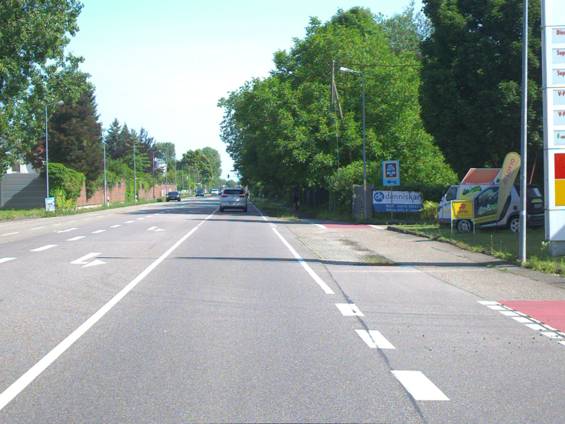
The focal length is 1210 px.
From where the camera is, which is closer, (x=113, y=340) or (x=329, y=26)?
(x=113, y=340)

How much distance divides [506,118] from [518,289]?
35.2 meters

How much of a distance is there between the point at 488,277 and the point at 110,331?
32.5 ft

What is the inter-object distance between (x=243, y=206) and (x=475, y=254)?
52785mm

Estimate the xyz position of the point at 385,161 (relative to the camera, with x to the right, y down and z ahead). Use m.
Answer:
(5.43, -2.65, 63.62)

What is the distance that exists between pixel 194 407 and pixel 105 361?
7.58 feet

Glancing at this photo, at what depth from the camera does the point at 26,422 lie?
782 cm

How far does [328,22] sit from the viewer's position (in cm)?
7699

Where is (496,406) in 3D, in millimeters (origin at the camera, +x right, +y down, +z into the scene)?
(1495, 1352, 8462)

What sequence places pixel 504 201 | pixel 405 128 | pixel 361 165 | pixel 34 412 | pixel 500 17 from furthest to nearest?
1. pixel 405 128
2. pixel 361 165
3. pixel 500 17
4. pixel 504 201
5. pixel 34 412

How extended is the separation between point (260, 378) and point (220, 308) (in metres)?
5.54

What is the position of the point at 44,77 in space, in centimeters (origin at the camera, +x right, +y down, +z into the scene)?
(-1552, -871, 7882)

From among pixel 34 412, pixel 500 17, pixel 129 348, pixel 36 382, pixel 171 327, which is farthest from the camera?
pixel 500 17

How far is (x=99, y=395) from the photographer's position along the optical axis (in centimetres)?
878

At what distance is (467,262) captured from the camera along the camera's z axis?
2525 cm

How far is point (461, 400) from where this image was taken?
8.67 metres

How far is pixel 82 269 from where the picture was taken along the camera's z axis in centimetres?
2161

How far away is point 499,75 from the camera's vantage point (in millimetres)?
53075

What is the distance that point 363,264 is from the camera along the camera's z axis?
24590mm

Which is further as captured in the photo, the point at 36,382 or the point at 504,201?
the point at 504,201

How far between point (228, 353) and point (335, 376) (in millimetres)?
1648

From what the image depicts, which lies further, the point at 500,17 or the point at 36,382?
the point at 500,17

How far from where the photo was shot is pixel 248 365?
407 inches
